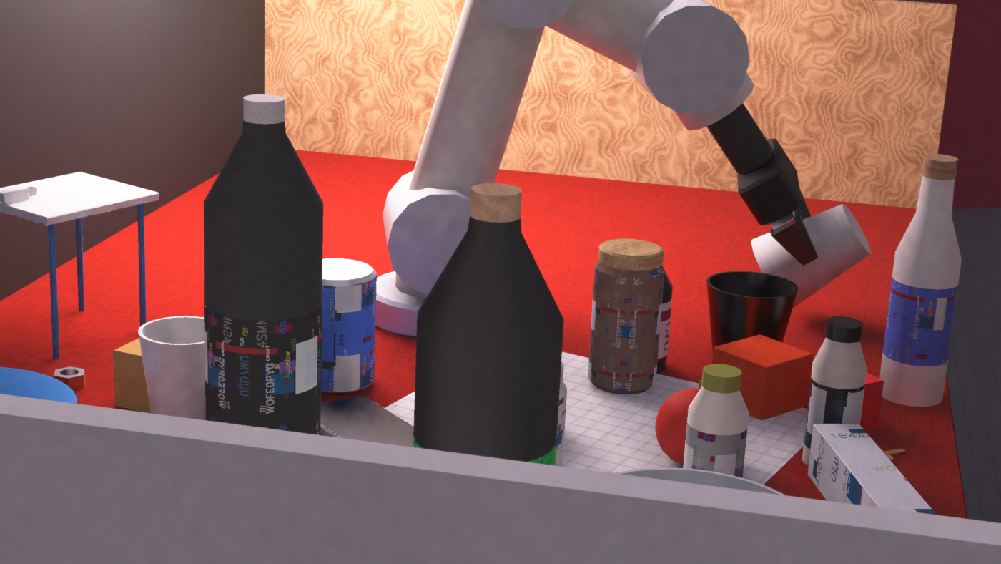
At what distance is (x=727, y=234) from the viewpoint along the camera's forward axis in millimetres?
2053

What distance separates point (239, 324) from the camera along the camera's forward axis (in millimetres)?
1175

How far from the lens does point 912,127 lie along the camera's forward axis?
219.8cm

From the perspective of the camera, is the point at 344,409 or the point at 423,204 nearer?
the point at 344,409

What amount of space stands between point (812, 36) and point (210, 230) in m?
1.240

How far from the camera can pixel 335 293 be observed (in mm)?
1427

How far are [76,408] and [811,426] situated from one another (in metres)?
0.802

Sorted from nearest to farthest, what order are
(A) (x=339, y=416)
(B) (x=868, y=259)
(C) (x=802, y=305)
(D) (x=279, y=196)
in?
(D) (x=279, y=196)
(A) (x=339, y=416)
(C) (x=802, y=305)
(B) (x=868, y=259)

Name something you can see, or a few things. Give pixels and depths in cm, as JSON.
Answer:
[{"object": "can", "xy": [347, 326], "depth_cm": 143.9}]

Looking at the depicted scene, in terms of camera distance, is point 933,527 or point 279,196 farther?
point 279,196

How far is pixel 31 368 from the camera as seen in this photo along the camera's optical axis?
1.489 m

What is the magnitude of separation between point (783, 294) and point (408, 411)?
411 millimetres

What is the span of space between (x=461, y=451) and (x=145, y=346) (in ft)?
1.532

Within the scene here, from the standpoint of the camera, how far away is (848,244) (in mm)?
1663

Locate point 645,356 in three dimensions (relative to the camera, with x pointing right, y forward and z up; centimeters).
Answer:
(13.4, 148.2, -6.8)

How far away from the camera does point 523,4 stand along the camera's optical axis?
1.533m

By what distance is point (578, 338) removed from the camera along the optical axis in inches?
64.65

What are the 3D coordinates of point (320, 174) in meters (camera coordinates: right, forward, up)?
(-0.252, 2.255, 0.150)
